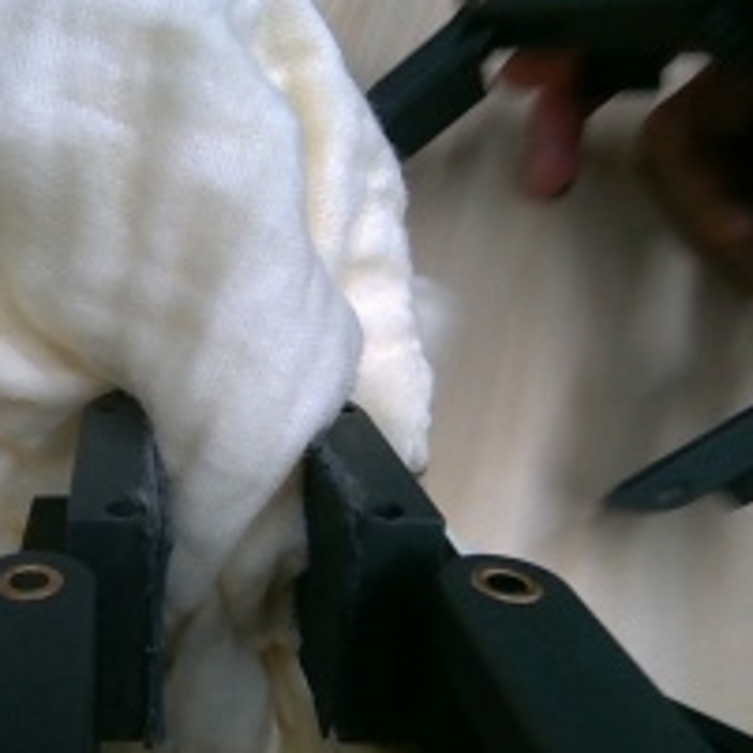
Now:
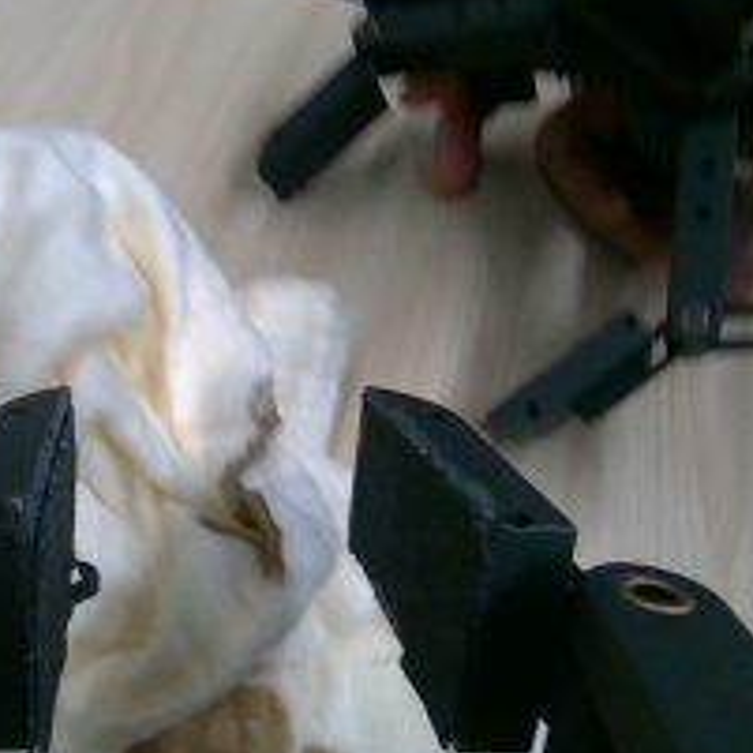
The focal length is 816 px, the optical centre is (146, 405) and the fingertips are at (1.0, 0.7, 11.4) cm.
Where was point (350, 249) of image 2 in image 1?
[431, 253]
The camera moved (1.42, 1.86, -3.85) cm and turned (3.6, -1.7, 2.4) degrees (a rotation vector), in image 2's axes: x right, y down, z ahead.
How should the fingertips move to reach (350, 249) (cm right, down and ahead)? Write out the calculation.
Same point in image 1: (431, 253)
Lens distortion: small
Corrected for the turn = (431, 253) rotated by (-3.6, 1.7, -2.4) degrees = (450, 292)
Parallax in x = 450 − 350 = 100 px
Pixels from centre = 450 − 146 = 304 px
Depth = (focal length × move right − pixels from centre × move ahead) ÷ parallax = (816 × 1.42 − 304 × (-3.85)) ÷ 100 = (1158.72 − (-1170.4)) ÷ 100 = 2329.12 ÷ 100 = 23.3 cm
Right of the camera = (x − centre x) × depth ÷ focal length = (350 − 146) × 23.3 ÷ 816 = 5.8 cm
Down from the camera = (y − centre y) × depth ÷ focal length = (249 − 405) × 23.3 ÷ 816 = -4.5 cm
Offset = (right, down, depth) − fingertips = (5.8, -4.5, 23.3) − (1.0, 0.7, 11.4) = (4.8, -5.2, 11.9) cm
Between the fingers? no
